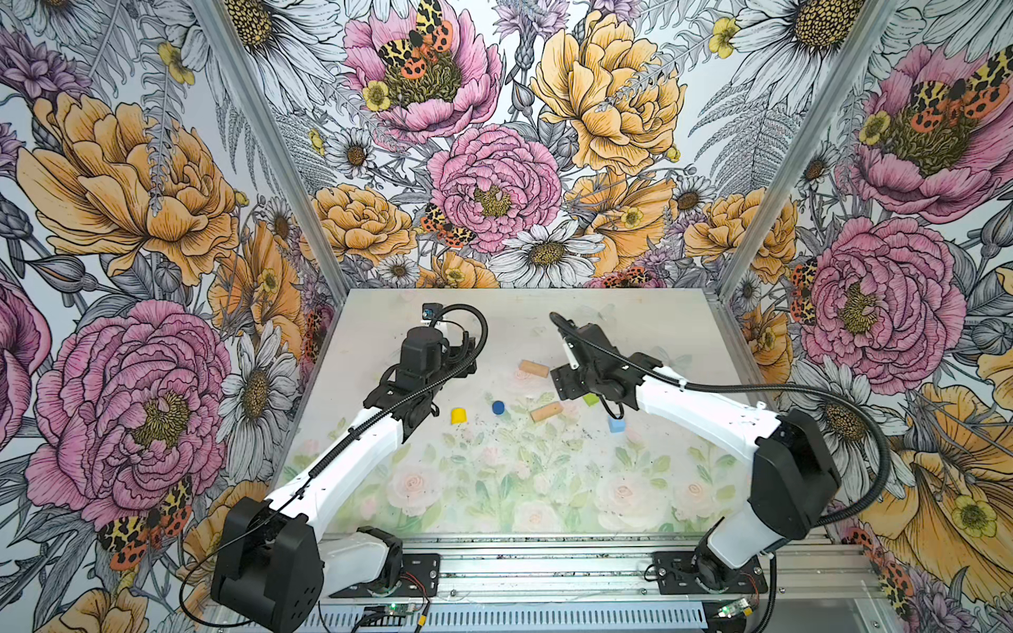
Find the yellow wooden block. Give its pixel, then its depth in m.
(458, 415), 0.959 m
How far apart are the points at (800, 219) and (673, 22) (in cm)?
54.1
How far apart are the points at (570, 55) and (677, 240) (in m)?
0.575
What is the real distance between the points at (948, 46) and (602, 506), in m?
0.979
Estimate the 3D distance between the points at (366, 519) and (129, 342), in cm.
50.5
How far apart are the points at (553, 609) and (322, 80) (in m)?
1.119
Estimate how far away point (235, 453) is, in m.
0.791
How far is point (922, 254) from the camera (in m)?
0.675
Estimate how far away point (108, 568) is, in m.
0.549
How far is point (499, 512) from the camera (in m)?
0.825
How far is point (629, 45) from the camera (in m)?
0.787
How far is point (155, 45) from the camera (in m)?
0.616
